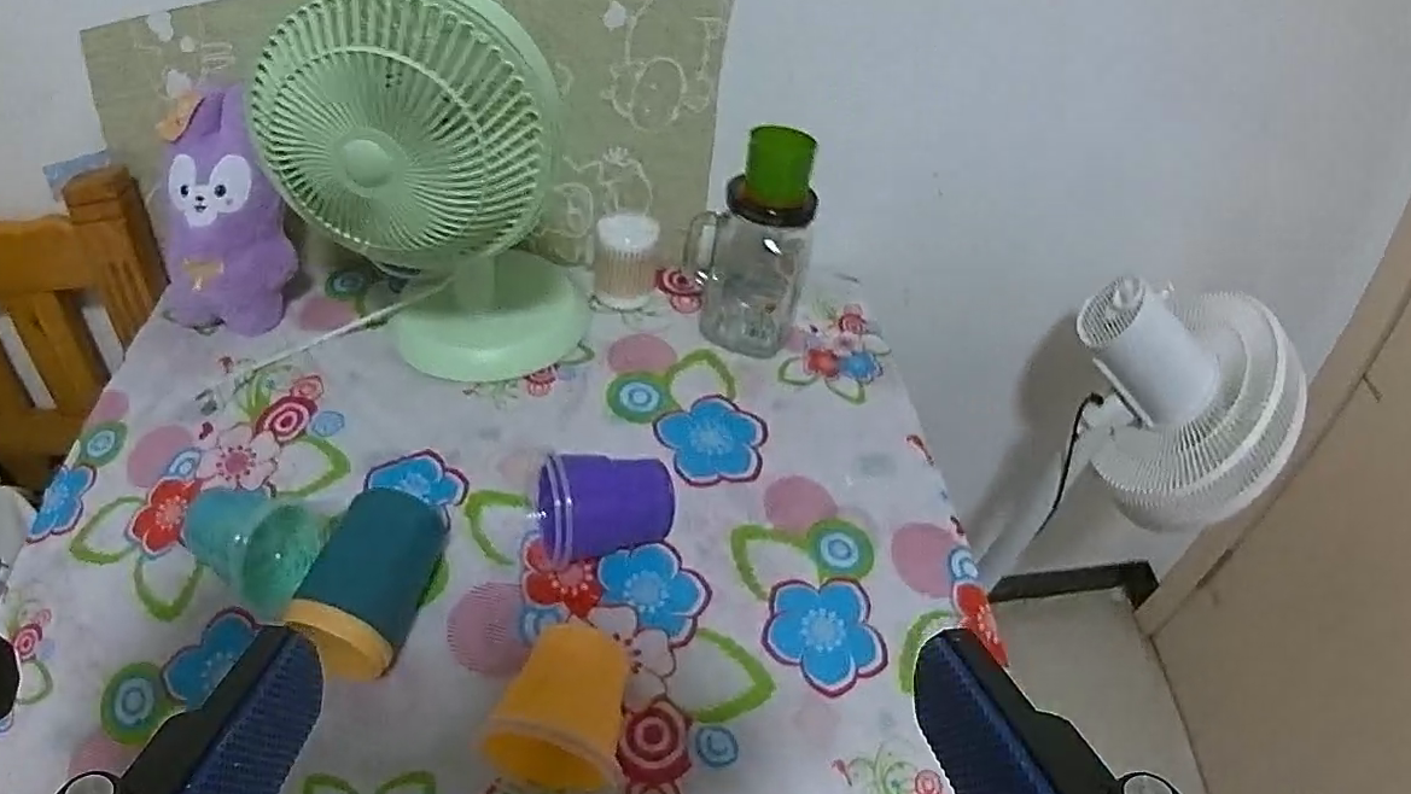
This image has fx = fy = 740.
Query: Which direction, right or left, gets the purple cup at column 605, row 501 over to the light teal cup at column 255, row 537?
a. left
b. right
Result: a.
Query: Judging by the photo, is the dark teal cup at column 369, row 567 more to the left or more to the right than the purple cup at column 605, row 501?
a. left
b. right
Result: a.
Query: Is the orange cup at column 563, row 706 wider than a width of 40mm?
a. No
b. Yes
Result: b.
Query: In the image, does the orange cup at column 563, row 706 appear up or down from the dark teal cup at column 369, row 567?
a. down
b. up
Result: a.
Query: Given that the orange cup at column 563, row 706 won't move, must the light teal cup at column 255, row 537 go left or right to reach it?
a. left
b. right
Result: b.
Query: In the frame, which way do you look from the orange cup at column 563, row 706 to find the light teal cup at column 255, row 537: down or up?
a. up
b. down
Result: a.
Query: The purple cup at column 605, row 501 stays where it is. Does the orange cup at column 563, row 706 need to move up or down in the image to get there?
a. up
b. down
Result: a.
